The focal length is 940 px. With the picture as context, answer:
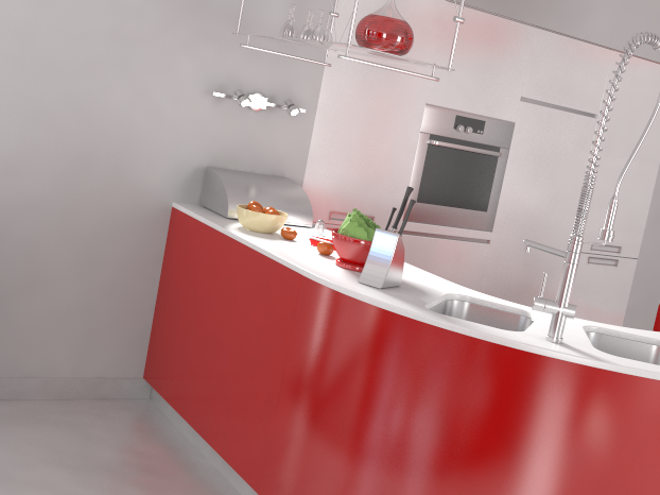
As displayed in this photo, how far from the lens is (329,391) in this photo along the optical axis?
2.95 metres

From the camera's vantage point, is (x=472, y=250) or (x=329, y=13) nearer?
(x=329, y=13)

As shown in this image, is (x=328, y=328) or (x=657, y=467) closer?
(x=657, y=467)

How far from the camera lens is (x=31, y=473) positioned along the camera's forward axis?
3.31 m

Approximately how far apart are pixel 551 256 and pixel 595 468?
2822 millimetres

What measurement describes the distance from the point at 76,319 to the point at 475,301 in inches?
69.7

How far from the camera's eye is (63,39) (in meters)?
3.74

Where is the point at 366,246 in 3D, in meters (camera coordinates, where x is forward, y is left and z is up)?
(3.19, -0.12, 0.00)

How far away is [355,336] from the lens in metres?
2.87

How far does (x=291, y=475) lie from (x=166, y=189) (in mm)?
1524

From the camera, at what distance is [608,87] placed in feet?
17.1

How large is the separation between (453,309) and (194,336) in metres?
1.15

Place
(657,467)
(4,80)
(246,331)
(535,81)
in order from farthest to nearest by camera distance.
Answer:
(535,81) > (4,80) > (246,331) > (657,467)

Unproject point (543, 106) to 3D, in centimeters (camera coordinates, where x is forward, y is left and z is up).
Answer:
(502, -116, 76)

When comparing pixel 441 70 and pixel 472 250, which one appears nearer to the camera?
pixel 441 70

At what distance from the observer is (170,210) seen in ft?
13.5

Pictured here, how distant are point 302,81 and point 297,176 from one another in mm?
438

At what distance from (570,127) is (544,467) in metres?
2.94

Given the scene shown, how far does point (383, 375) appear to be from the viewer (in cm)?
280

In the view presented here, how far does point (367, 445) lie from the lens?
112 inches

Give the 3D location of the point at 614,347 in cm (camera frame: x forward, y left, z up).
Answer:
(304, -94, -33)

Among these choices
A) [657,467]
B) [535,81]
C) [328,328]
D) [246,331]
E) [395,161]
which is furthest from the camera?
[535,81]

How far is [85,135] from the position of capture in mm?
3864
